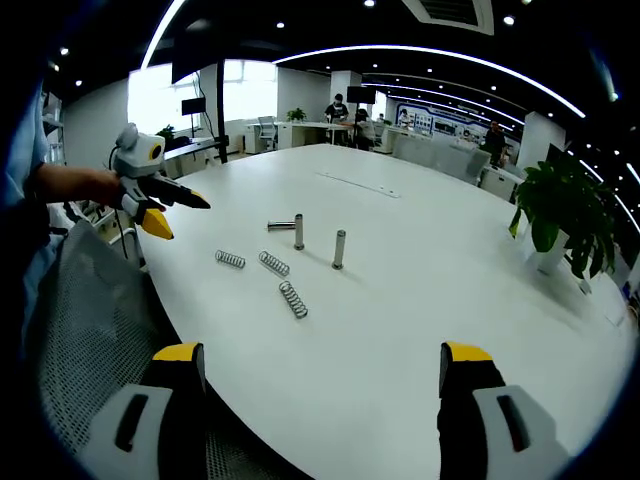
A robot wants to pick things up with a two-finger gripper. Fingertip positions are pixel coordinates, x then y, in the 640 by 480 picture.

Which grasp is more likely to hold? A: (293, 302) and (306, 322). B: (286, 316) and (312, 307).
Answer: B

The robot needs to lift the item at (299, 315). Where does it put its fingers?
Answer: [[279, 306], [305, 295]]

